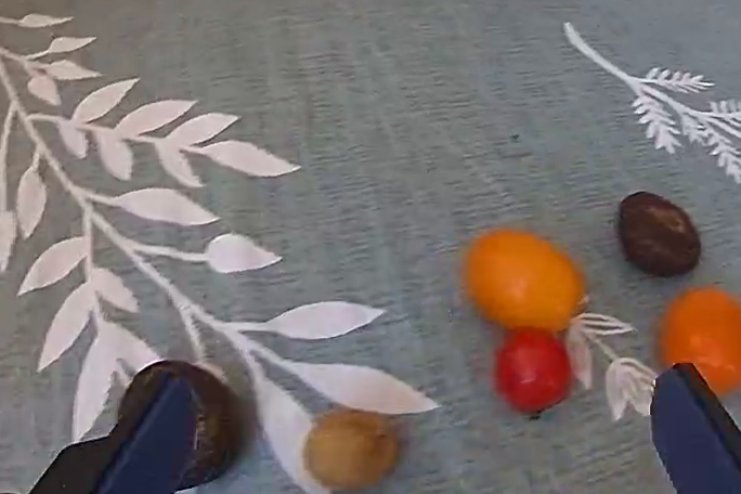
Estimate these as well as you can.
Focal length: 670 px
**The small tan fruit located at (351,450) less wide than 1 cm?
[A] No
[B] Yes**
[A] No

